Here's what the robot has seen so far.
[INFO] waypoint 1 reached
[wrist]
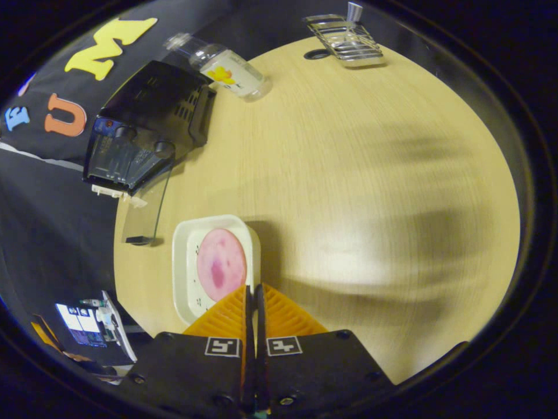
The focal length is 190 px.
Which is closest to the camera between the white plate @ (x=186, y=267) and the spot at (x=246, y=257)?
The spot at (x=246, y=257) is the nearer one.

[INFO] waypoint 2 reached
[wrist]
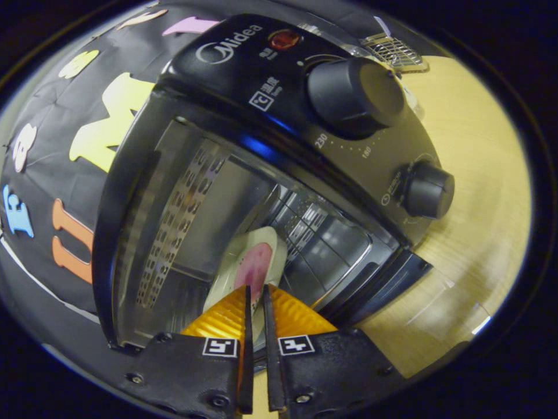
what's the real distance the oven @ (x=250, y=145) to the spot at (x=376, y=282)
It comes to 13.6 cm.

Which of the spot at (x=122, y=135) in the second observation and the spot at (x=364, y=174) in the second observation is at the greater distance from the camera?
The spot at (x=122, y=135) in the second observation, by depth.

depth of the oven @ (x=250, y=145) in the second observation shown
6.3 cm from the camera.

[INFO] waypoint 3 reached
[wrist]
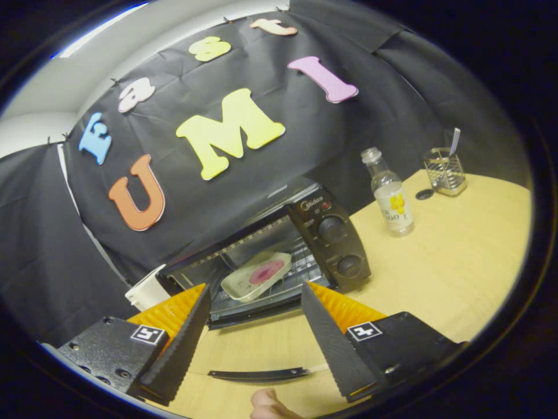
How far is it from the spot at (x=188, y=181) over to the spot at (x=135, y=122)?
It comes to 44.7 cm.

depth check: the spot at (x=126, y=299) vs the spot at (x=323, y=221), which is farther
Probably the spot at (x=126, y=299).

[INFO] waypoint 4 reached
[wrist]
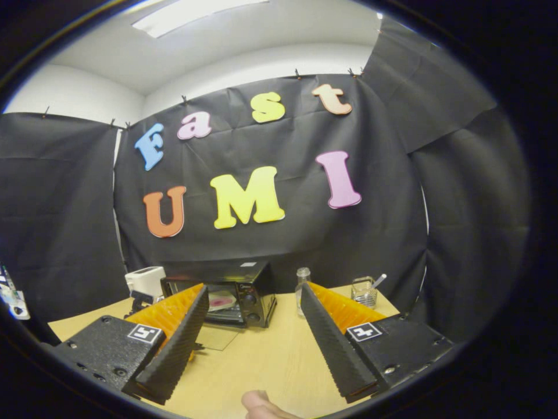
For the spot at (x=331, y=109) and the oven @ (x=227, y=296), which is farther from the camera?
I'd go with the spot at (x=331, y=109).

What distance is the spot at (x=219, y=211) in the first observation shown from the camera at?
Looks like 25.1 cm.

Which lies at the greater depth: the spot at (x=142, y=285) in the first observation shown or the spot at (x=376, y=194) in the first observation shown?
The spot at (x=142, y=285) in the first observation shown is further.

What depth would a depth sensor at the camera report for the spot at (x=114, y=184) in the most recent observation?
99.6 cm.

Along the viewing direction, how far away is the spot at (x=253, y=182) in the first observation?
That's 22.8 cm.

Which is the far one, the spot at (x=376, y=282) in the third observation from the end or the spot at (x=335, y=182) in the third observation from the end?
The more distant is the spot at (x=376, y=282) in the third observation from the end.

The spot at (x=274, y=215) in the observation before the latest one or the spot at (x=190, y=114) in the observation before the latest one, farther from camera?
The spot at (x=190, y=114) in the observation before the latest one is the more distant one.

